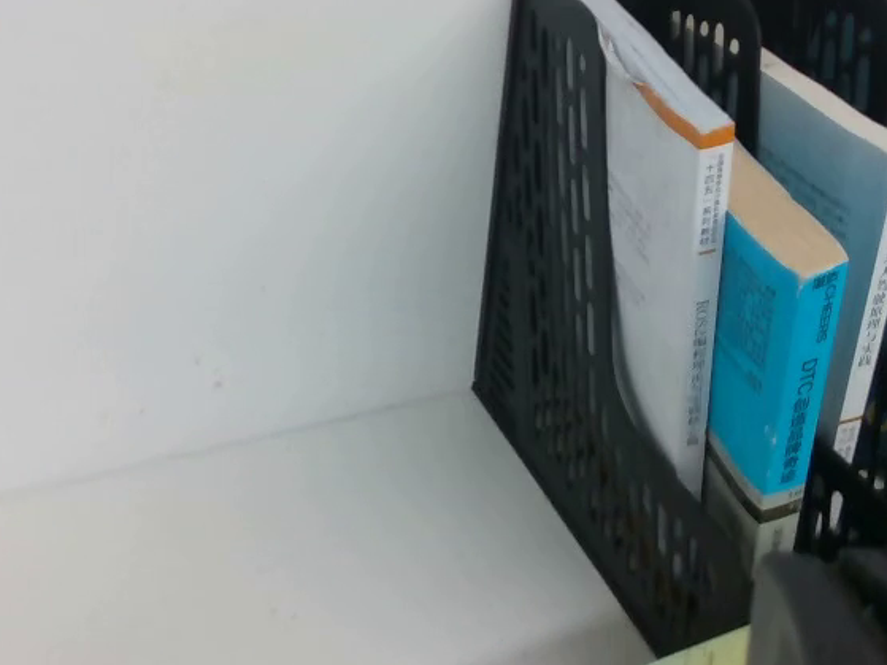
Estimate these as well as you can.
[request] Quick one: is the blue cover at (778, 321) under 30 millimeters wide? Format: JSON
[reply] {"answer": false}
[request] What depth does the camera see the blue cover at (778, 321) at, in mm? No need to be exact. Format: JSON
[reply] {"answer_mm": 367}
